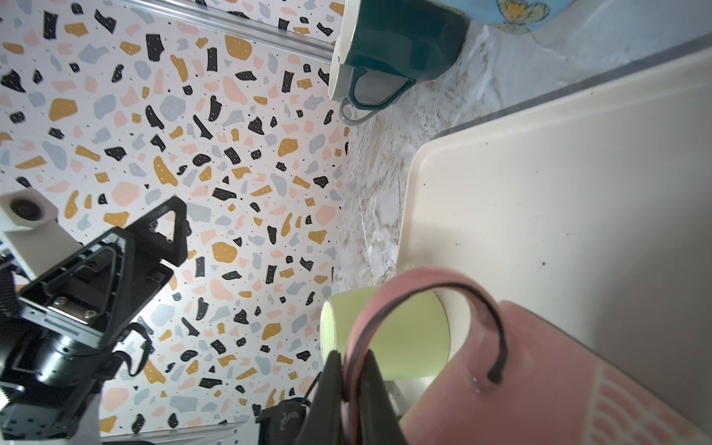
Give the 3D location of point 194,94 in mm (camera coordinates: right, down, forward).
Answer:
(-395, -298, 632)

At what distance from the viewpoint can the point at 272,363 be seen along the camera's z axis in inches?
29.62

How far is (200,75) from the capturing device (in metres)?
0.629

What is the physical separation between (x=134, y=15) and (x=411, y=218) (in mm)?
775

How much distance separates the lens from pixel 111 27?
573mm

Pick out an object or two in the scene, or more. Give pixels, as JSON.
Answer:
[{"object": "pink mug", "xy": [540, 377]}]

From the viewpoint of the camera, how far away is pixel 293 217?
0.724m

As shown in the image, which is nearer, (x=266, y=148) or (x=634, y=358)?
(x=634, y=358)

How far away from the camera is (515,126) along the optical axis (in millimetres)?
176

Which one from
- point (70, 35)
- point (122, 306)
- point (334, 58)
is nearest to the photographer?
point (122, 306)

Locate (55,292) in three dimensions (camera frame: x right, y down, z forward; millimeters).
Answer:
(-223, 51, 189)

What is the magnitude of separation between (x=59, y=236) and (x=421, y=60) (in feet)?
1.186

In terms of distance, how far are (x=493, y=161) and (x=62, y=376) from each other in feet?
1.444

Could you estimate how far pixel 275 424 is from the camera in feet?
1.385

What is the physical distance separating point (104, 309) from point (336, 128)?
633 millimetres

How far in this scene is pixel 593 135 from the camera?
133 millimetres

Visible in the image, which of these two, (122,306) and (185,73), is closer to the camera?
(122,306)

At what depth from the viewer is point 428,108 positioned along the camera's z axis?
0.299 meters
